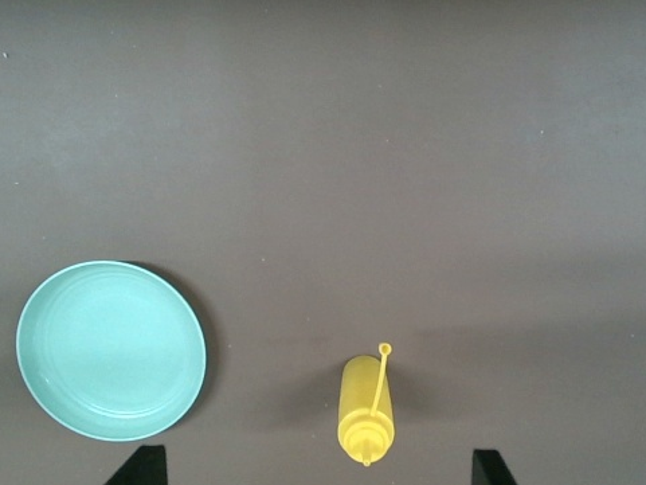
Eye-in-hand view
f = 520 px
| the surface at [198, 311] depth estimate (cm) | 56.6 |
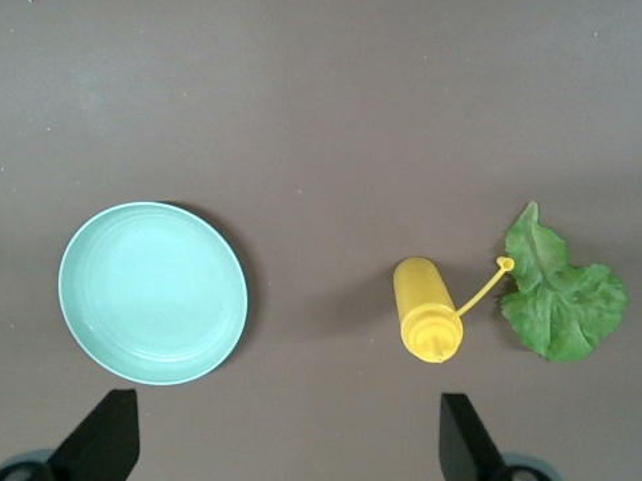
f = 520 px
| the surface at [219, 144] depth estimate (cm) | 51.4 |
